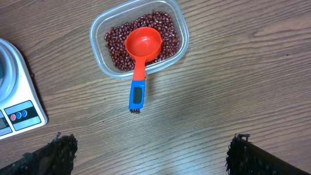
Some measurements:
To grasp the red scoop @ 143,43, the jaws have to slide left.
The red scoop @ 143,43 sits 295 mm from the camera.
In the gripper frame, the vertical correction needed to align with the red scoop @ 143,43 is 21 mm up.
